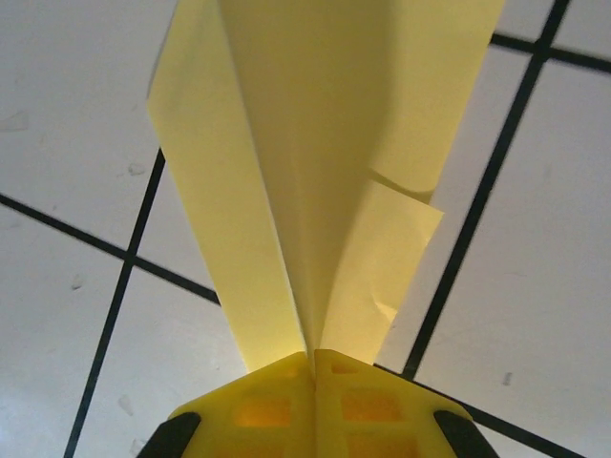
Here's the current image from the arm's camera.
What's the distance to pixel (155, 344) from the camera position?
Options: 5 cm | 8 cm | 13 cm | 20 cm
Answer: 13 cm
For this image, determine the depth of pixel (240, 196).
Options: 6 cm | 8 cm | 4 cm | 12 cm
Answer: 12 cm
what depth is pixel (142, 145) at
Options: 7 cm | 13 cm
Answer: 13 cm
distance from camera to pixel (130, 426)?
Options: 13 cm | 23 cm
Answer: 13 cm
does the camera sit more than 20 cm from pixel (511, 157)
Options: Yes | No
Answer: No
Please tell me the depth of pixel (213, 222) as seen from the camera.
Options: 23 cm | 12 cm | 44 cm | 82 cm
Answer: 12 cm
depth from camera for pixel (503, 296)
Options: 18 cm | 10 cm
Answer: 10 cm
